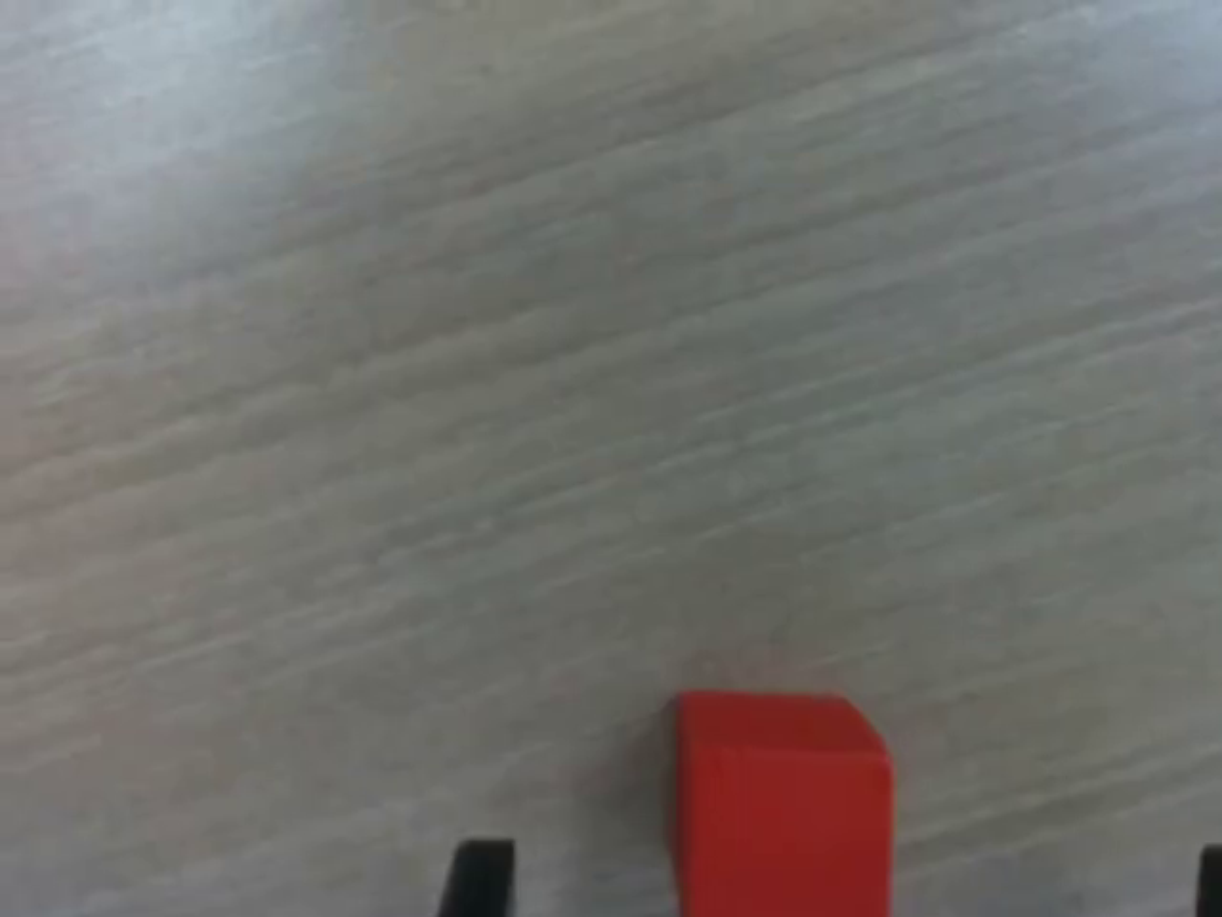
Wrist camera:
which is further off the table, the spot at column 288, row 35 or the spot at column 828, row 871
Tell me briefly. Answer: The spot at column 828, row 871 is higher.
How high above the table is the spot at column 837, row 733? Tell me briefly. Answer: It's 17 mm up.
